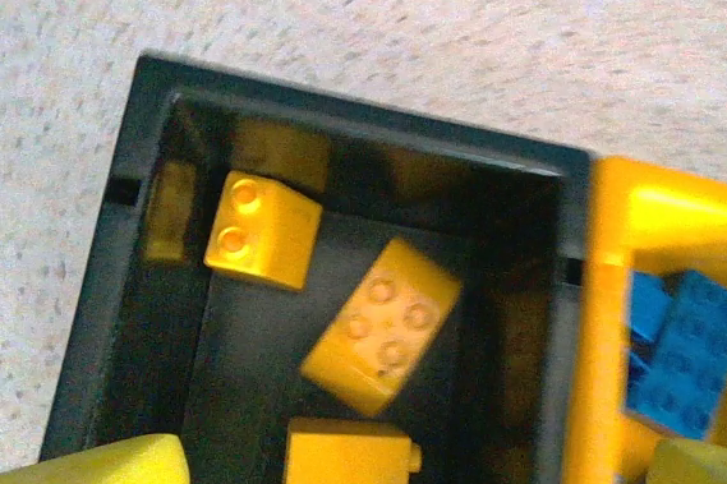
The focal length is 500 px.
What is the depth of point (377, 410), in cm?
17.5
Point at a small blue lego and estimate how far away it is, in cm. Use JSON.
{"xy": [677, 376], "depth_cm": 19.3}
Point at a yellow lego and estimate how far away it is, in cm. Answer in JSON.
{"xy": [371, 350], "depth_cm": 17.3}
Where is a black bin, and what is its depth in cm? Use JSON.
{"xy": [192, 351], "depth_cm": 17.4}
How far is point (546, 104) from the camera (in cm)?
22.5
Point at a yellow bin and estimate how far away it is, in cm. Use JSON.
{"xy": [659, 220], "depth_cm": 15.4}
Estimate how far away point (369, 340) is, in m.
0.174
